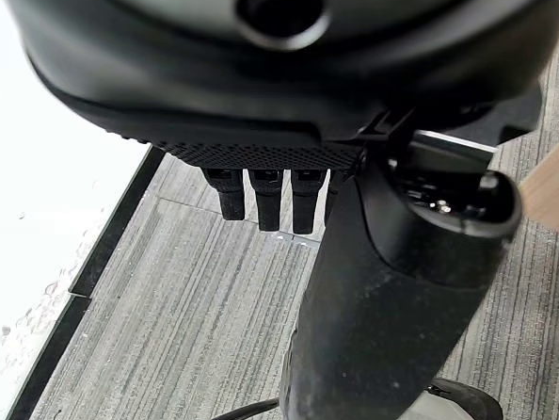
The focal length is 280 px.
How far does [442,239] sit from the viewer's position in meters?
0.05

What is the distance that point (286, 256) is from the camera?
0.51 metres

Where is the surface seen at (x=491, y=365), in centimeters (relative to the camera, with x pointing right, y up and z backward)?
(30.3, -22.2, -38.8)

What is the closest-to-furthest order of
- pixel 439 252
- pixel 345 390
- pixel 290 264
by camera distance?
pixel 439 252 < pixel 345 390 < pixel 290 264

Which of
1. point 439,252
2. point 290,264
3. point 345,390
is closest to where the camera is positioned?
point 439,252

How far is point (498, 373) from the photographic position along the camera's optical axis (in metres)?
0.38

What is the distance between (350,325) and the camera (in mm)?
64

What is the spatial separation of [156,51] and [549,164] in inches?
21.42

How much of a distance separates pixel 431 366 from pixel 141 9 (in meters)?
0.09

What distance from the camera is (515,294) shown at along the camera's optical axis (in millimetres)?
412

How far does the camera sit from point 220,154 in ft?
0.28

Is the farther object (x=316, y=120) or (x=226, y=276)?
(x=226, y=276)

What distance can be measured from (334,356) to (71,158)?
0.64 m

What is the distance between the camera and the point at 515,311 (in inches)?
15.91

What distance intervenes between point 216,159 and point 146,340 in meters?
0.54

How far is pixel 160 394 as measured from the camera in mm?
486

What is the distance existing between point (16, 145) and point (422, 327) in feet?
2.07

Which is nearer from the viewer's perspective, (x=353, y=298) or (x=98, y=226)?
(x=353, y=298)

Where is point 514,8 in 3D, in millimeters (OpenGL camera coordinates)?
(34, 29, -39)

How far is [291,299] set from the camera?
486mm

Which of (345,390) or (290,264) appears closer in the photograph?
(345,390)

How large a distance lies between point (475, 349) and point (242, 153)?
0.49 m

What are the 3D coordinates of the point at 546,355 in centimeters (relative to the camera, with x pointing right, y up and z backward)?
(37.5, -20.5, -37.5)
